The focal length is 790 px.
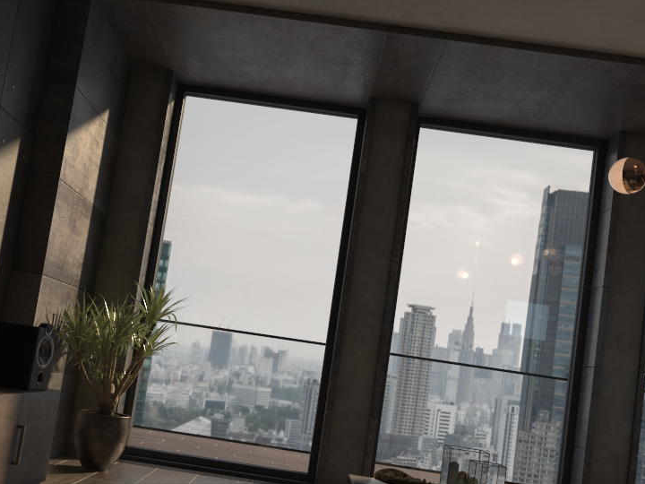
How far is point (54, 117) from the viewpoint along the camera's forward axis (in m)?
4.89

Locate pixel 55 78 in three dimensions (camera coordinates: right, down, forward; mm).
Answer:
(-1664, -1019, 4933)

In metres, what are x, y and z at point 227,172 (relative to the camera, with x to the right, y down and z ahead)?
(-0.77, -0.55, 6.36)

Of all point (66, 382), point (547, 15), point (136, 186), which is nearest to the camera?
point (547, 15)

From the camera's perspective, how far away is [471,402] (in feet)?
20.1

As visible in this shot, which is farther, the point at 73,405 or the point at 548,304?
the point at 548,304

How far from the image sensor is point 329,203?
20.8ft

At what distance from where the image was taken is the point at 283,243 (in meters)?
6.28

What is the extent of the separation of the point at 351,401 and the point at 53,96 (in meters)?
2.96

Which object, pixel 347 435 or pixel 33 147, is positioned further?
pixel 347 435

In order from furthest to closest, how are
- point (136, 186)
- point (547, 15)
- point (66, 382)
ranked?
point (136, 186), point (66, 382), point (547, 15)

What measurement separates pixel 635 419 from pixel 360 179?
268 centimetres

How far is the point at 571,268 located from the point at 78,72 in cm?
395

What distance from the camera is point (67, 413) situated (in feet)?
18.4

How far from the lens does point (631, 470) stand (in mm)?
5776

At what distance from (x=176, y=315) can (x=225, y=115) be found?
1659mm

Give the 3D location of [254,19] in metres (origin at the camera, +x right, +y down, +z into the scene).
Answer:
(-0.43, -1.41, 5.10)

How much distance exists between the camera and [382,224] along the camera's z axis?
6.05m

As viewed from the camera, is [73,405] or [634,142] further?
[634,142]

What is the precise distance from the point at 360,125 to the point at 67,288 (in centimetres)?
263

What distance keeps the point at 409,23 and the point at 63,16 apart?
2.17 meters

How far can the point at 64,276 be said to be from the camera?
204 inches

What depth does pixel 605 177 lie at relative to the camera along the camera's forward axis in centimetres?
634
